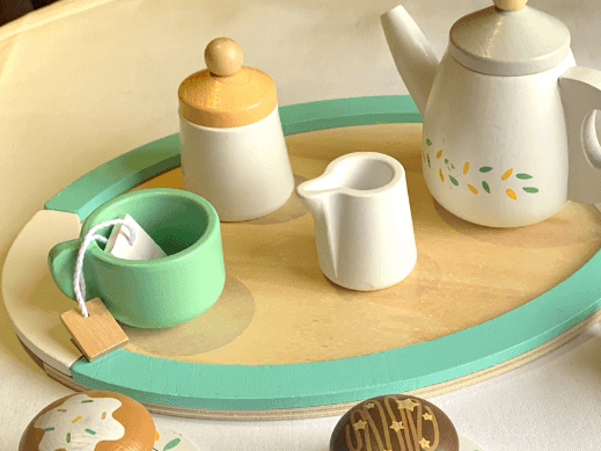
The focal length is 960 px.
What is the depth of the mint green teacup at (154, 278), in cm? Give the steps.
Opposite edges: (48, 259), (223, 259)
Actual size ≈ 11.5 cm
Size in pixels = 223 - 48 = 175 px
Depth = focal length · actual size / size in pixels = 960 · 11.5 / 175 = 63.1 cm
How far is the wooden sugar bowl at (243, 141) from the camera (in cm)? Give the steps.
Opposite edges: (214, 39), (250, 220)
Actual size ≈ 13.6 cm
Size in pixels = √((250 - 214)² + (220 - 39)²) = 185 px
Depth = focal length · actual size / size in pixels = 960 · 13.6 / 185 = 70.6 cm
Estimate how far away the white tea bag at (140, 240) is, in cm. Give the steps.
Opposite edges: (126, 214), (165, 256)
Actual size ≈ 3.9 cm
Size in pixels = √((165 - 126)² + (256 - 214)²) = 57 px
Depth = focal length · actual size / size in pixels = 960 · 3.9 / 57 = 65.7 cm
